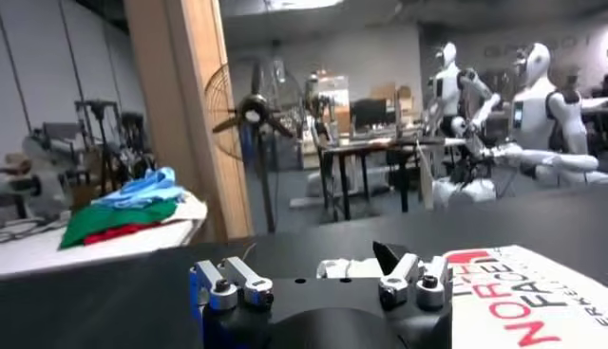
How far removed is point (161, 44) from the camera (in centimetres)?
145.5

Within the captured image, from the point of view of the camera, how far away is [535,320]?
0.973 ft

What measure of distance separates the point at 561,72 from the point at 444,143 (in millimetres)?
6606

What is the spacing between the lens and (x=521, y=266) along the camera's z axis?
1.328 ft

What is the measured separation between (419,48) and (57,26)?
658.3cm

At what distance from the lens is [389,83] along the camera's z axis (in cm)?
682.2

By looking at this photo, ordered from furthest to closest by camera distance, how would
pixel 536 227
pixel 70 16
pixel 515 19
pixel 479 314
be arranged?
pixel 515 19, pixel 70 16, pixel 536 227, pixel 479 314

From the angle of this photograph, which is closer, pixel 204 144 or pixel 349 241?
pixel 349 241

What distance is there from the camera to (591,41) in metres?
5.897

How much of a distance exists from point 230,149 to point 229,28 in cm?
533.9

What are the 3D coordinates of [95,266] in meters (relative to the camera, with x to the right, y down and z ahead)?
(-0.417, 0.181, 0.617)

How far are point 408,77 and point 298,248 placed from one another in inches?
277.23

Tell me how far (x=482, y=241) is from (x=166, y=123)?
57.67 inches

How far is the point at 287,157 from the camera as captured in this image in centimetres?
637.6

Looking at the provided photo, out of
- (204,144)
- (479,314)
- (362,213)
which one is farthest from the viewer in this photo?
(362,213)

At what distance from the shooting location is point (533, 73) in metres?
1.742

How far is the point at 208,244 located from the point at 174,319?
257mm

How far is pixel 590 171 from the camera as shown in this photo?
153.4 centimetres

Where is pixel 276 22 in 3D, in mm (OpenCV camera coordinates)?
(-548, -3051, 6176)

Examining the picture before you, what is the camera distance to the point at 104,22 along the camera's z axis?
19.246ft

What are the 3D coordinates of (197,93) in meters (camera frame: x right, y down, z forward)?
(-0.359, -0.276, 1.042)

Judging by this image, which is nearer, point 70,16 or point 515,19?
point 70,16

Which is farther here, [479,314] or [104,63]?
[104,63]
